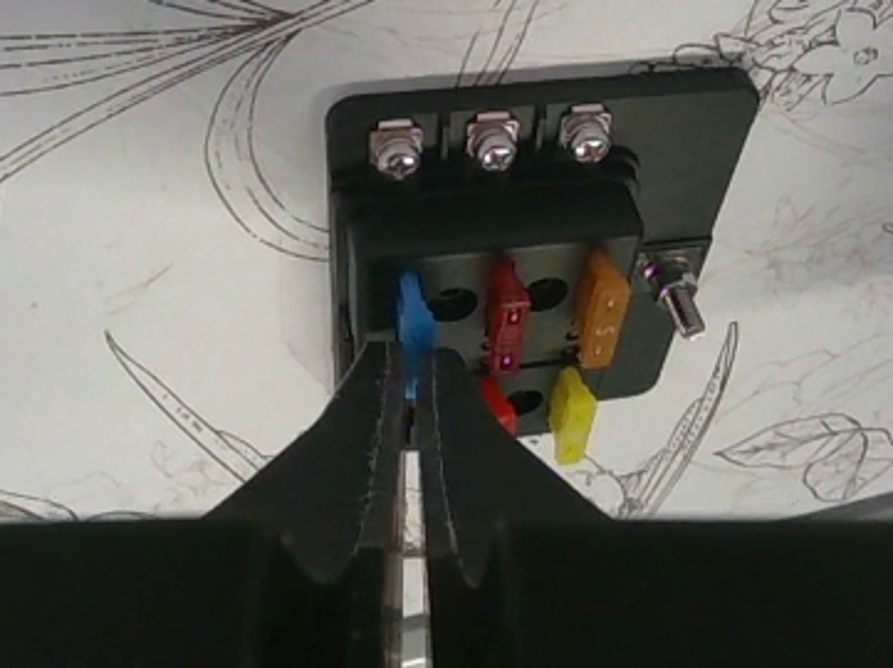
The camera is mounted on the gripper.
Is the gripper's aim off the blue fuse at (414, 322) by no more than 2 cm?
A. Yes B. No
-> A
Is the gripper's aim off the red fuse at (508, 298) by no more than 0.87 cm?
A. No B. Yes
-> A
